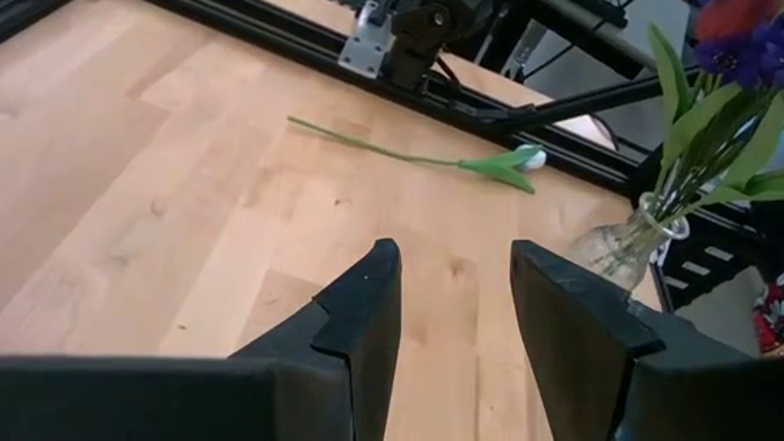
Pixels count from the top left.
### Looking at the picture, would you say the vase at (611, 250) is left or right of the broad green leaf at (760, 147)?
left

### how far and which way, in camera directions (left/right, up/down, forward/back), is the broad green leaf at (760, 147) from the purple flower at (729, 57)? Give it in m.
right 0.040m; down 0.049m; forward 0.029m

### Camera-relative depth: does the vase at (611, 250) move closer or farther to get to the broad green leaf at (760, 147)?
closer

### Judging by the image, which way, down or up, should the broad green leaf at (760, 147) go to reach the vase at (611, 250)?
down

